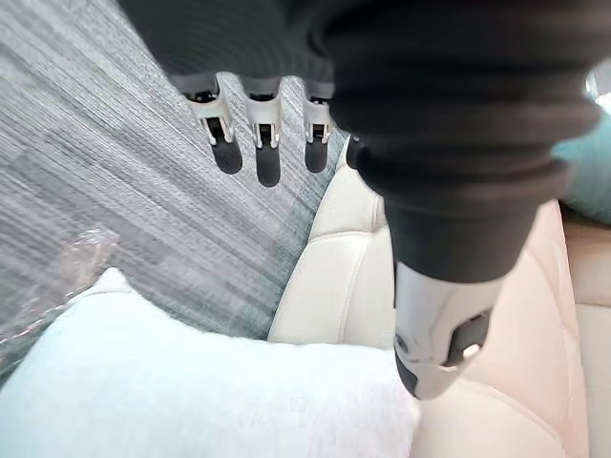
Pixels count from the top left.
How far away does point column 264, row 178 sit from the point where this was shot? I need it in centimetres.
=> 19.6
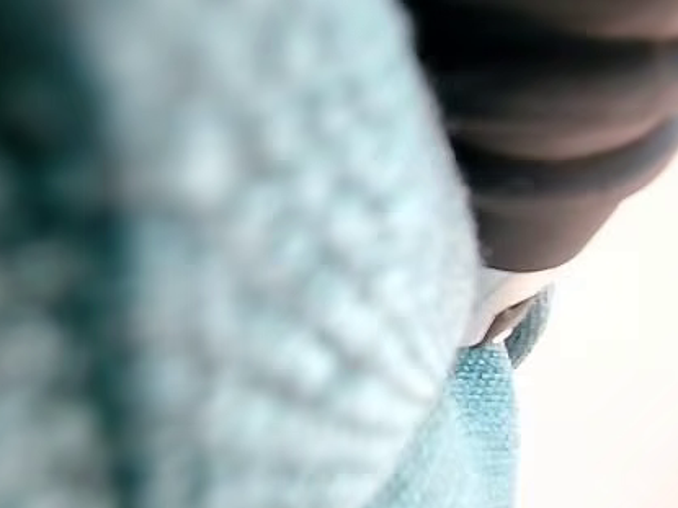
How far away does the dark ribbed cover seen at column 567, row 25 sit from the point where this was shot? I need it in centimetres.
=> 5.8
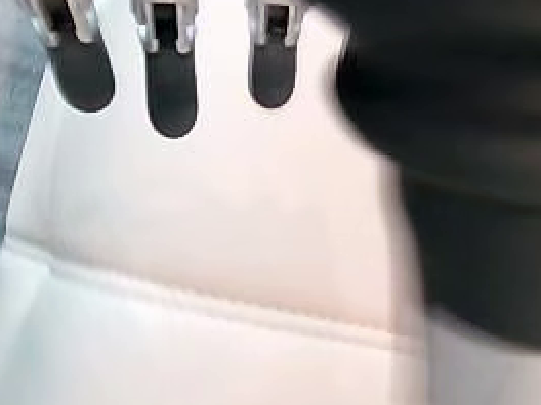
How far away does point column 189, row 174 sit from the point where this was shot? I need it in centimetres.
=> 27.1
